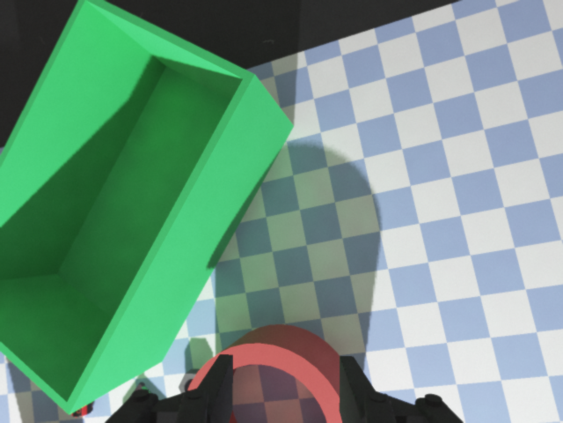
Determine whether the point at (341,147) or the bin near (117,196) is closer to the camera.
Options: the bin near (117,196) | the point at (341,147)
the point at (341,147)
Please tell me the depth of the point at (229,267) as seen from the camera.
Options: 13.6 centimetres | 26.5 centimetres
26.5 centimetres
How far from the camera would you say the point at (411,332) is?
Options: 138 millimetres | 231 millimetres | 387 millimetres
231 millimetres
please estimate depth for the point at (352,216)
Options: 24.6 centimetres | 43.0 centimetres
24.6 centimetres
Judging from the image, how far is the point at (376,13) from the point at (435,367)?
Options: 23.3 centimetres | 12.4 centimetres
23.3 centimetres
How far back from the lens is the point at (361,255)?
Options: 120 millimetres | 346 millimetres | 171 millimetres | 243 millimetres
243 millimetres
